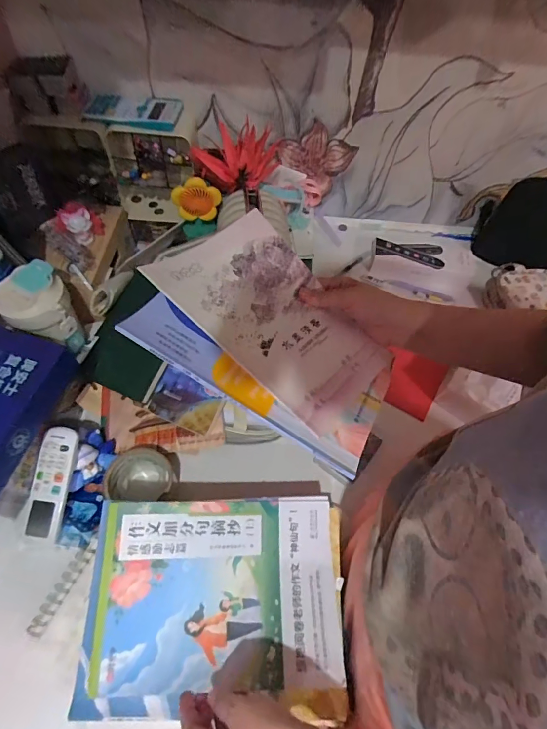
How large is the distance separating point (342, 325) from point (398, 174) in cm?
48.6

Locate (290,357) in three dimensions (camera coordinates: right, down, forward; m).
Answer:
(0.017, -0.007, 0.400)

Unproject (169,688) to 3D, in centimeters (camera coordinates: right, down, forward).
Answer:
(-10.6, 32.8, 39.4)

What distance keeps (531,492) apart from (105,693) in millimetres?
445

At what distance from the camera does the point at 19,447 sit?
44.9 cm

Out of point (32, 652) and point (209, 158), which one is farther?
point (209, 158)

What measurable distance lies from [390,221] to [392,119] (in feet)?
0.702

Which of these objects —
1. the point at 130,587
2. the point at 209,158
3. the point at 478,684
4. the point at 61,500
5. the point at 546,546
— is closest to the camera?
the point at 546,546

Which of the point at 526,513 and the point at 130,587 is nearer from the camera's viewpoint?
the point at 526,513

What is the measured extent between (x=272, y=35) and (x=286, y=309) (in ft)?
1.498

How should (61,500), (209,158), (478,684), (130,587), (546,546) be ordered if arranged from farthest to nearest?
(209,158) → (61,500) → (130,587) → (478,684) → (546,546)

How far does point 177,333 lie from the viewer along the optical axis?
39.0 centimetres

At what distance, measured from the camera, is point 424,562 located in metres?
0.304

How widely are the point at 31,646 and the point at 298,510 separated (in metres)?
0.346

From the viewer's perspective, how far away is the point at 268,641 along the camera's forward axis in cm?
42.0

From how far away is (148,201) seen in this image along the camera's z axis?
75.9 centimetres

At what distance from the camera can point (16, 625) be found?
0.461 m

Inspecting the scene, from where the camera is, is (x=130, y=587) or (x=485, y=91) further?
(x=485, y=91)

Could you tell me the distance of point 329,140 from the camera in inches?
28.55

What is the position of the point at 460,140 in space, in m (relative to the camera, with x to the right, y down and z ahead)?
(0.341, -0.407, 0.708)

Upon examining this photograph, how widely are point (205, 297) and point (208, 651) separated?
37.6 cm

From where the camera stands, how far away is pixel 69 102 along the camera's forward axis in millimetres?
632

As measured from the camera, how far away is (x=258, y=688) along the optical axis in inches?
15.48
